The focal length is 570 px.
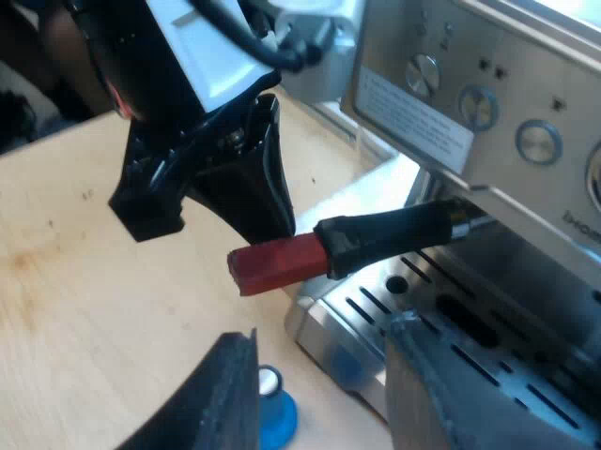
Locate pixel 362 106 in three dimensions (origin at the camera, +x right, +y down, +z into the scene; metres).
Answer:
(0.028, -0.068, 0.301)

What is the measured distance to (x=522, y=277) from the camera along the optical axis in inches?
16.81

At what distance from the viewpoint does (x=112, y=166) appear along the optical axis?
0.599 meters

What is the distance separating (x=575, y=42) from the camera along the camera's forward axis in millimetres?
201

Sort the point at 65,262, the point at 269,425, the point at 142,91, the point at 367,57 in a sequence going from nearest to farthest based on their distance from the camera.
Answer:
1. the point at 142,91
2. the point at 367,57
3. the point at 269,425
4. the point at 65,262

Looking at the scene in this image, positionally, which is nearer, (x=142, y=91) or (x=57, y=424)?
(x=142, y=91)

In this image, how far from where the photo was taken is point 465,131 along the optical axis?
258 millimetres

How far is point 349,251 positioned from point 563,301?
19.8 cm

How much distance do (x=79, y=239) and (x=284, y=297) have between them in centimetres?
19.9

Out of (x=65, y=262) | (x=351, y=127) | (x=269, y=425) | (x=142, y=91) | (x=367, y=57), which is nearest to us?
(x=142, y=91)

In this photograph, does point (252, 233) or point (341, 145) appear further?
point (341, 145)

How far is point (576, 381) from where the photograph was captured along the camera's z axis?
0.408 m

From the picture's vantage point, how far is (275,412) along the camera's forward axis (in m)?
0.393

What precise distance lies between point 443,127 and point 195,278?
0.308 metres

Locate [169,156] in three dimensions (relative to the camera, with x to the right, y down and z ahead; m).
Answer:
(-0.055, -0.031, 0.225)

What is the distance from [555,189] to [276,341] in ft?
0.953

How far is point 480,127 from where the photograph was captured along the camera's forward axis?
25.0 cm

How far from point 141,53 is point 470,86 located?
13.6 centimetres

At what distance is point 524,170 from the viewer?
0.244 m

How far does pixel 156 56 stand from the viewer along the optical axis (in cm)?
23.0

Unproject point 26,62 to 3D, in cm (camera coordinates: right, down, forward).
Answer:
(-67.0, -41.2, 137.4)

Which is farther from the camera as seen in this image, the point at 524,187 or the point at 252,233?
the point at 252,233

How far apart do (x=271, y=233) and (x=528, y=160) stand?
130 millimetres
